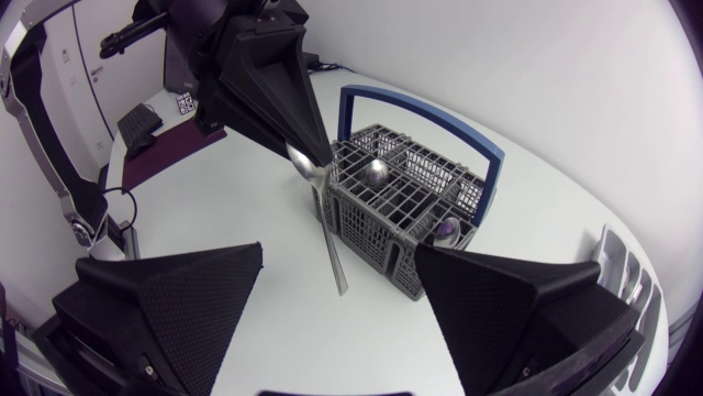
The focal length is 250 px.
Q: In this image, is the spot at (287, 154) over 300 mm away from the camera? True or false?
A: false
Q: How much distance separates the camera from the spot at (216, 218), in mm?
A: about 416 mm
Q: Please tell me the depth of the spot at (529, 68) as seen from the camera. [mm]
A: about 444 mm
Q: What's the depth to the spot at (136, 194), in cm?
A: about 47.1 cm
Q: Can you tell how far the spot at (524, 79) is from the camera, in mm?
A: about 473 mm
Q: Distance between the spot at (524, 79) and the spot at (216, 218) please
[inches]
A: about 30.5 in
